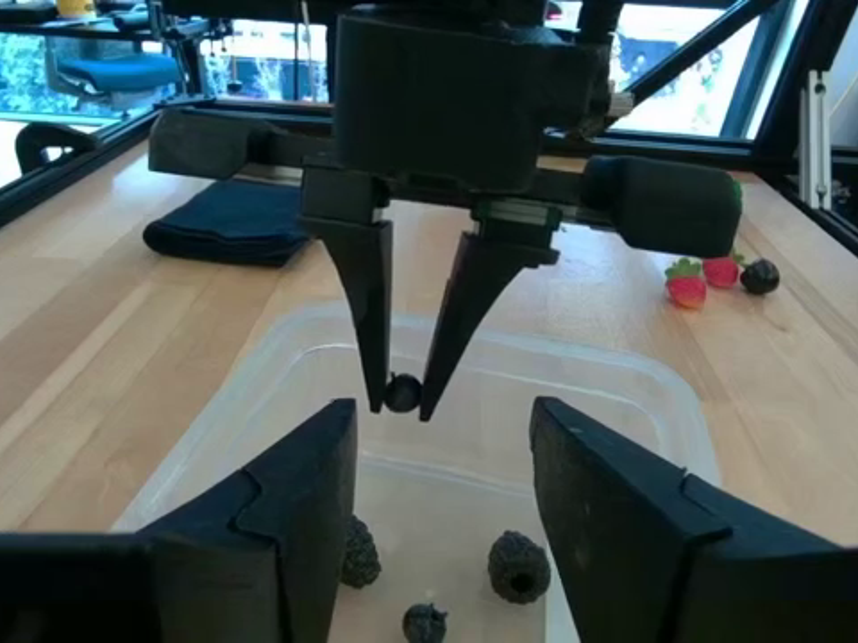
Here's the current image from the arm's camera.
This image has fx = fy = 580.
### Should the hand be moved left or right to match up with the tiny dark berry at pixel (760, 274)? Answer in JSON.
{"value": "right"}

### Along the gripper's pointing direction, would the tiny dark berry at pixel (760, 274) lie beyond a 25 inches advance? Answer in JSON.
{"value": false}

